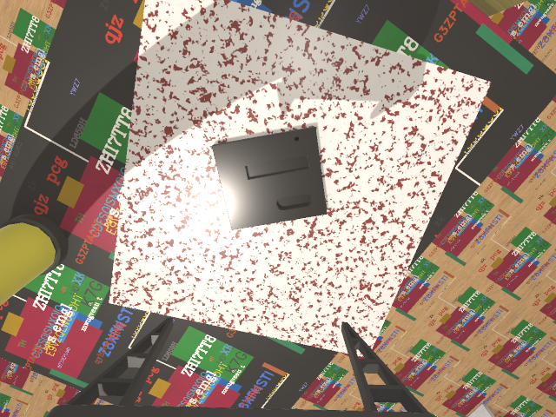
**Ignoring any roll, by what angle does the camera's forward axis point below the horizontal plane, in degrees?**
72 deg

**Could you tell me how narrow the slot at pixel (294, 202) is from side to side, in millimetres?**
18mm

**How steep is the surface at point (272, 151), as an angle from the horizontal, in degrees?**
0 deg

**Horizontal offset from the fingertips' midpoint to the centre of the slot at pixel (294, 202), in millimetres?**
39mm

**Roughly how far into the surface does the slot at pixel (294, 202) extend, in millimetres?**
9mm

